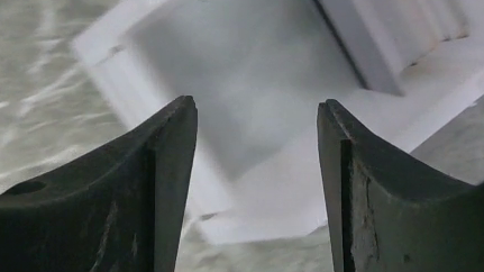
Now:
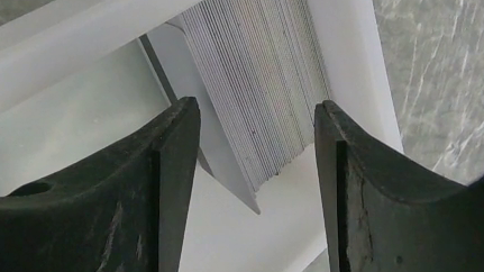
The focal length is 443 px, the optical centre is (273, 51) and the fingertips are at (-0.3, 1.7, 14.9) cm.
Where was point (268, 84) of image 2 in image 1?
out of view
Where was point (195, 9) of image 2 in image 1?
out of view
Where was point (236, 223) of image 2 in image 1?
[386, 106]
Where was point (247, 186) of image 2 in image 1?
[392, 77]
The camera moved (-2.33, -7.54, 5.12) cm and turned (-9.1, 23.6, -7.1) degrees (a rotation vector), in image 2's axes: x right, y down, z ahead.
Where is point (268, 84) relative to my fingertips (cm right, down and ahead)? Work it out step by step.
In image 1: out of view, so can't triangulate
Depth ≈ 16.2 cm
Right of the camera = (x - centre x) · depth / focal length = (268 - 273) · 16.2 / 443 = -0.2 cm
Down from the camera = (y - centre y) · depth / focal length = (84 - 51) · 16.2 / 443 = 1.2 cm
Offset = (right, down, depth) - fingertips = (-0.2, 1.2, 16.2) - (-0.3, 1.7, 14.9) = (0.1, -0.5, 1.3) cm
Between the fingers? maybe
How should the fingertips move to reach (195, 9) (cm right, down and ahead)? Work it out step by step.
In image 1: out of view, so can't triangulate
Depth ≈ 13.8 cm
Right of the camera = (x - centre x) · depth / focal length = (195 - 273) · 13.8 / 443 = -2.4 cm
Down from the camera = (y - centre y) · depth / focal length = (9 - 51) · 13.8 / 443 = -1.3 cm
Offset = (right, down, depth) - fingertips = (-2.4, -1.3, 13.8) - (-0.3, 1.7, 14.9) = (-2.1, -3.0, -1.1) cm
Between the fingers? no
